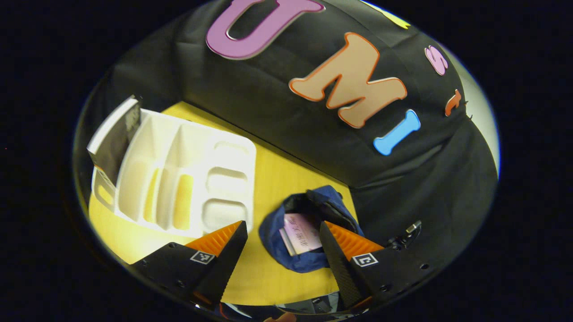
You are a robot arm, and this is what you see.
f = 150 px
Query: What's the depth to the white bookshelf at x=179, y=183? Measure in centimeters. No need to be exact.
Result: 32 cm
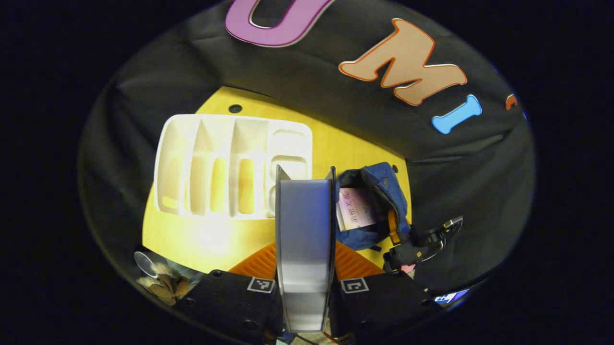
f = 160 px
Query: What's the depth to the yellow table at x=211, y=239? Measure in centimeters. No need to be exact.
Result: 36 cm
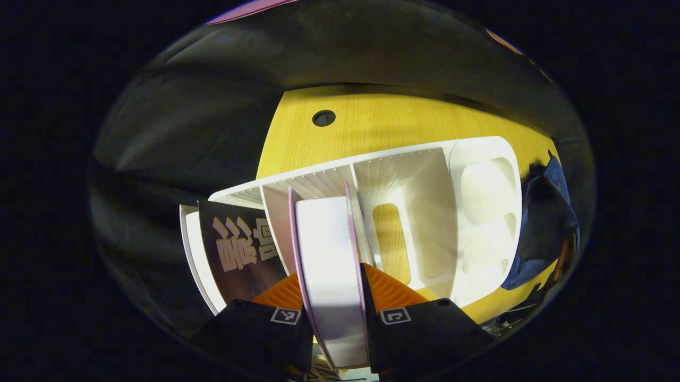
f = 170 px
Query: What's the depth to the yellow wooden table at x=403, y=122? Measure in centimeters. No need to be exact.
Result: 32 cm
